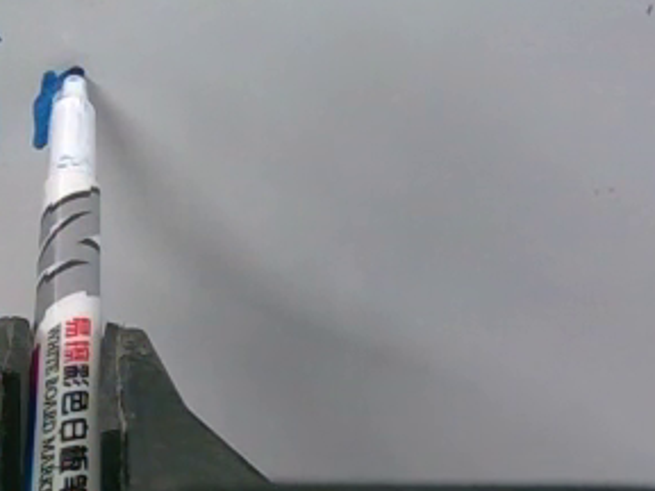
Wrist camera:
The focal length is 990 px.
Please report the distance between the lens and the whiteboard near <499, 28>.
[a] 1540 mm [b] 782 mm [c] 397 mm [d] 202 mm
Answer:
d
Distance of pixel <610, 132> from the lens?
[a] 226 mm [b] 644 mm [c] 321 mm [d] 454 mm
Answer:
a
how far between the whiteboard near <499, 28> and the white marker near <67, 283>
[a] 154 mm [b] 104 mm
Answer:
b
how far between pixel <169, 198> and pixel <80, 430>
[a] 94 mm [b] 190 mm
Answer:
a
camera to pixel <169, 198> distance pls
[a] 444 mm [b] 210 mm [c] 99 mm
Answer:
b
